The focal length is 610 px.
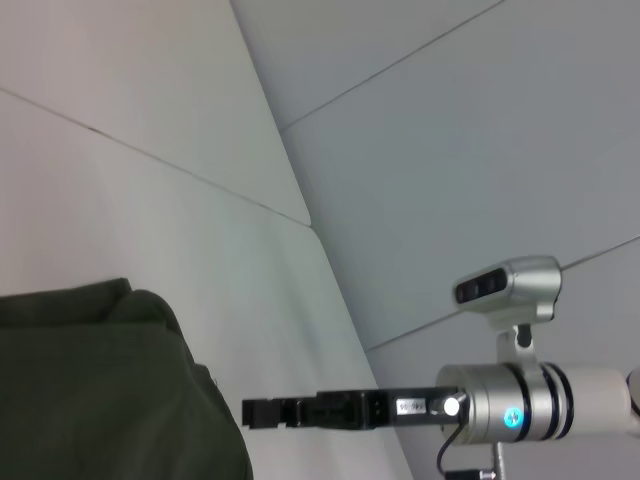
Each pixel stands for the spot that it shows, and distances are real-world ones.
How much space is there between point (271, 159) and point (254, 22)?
11.21 inches

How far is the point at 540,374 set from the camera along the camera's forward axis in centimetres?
46.8

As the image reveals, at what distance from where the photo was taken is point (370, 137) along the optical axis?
3.004 ft

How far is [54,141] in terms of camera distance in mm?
438

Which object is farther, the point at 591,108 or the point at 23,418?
the point at 591,108

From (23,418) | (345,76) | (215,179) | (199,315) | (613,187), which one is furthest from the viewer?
(345,76)

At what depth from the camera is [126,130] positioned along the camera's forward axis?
537 mm

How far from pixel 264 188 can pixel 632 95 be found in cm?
48.4

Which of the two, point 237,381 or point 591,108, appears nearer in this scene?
point 237,381

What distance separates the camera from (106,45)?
0.574 meters

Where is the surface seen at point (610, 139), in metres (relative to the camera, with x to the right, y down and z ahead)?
(0.379, -0.134, 0.787)

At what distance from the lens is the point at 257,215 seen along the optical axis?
72.5cm

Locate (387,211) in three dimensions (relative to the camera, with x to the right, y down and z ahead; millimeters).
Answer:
(108, -48, 894)

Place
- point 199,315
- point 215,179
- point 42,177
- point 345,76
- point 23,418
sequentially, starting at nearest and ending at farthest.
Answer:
point 23,418
point 42,177
point 199,315
point 215,179
point 345,76

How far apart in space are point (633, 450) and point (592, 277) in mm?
214

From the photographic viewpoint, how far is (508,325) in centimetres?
50.1

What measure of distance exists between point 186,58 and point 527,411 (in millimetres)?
556

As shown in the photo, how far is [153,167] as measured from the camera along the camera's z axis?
552mm

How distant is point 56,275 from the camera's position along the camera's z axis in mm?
380

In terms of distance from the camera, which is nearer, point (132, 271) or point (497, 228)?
point (132, 271)

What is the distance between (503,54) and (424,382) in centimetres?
46.8

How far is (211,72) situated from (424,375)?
0.502 metres

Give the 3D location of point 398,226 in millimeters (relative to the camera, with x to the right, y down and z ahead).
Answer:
(123, -25, 885)
